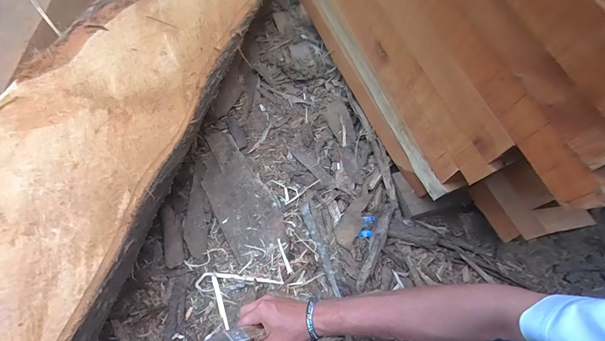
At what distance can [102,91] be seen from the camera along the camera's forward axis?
53.8 centimetres

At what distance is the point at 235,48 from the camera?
0.772m

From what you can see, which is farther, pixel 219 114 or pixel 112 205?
pixel 219 114

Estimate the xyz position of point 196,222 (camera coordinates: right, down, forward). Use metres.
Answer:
(-0.265, 0.130, 0.773)

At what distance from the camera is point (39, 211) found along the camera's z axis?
44.3 centimetres

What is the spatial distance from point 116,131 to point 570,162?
2.294 ft

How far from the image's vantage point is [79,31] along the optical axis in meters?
0.539

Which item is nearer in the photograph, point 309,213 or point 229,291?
point 229,291

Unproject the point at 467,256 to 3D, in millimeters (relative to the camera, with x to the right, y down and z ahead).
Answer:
(415, 217, 778)

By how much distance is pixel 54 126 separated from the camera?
0.479m

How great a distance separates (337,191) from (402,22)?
1.395ft

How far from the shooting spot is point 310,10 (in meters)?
1.032

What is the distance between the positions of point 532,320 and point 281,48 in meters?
0.967

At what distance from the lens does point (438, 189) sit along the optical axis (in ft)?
2.243

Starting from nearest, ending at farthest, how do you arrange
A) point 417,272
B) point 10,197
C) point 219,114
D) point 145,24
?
point 10,197 → point 145,24 → point 417,272 → point 219,114

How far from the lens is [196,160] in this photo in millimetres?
853

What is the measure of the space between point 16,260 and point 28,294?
49mm

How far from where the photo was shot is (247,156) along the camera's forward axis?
0.849 m

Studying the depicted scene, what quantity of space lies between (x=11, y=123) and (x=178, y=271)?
0.439 meters

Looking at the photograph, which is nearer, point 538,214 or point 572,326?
point 572,326

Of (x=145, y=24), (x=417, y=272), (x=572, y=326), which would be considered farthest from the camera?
(x=417, y=272)

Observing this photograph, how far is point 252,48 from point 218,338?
894 millimetres

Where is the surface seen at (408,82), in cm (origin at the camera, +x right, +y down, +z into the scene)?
(23.5, -19.4, 68.6)
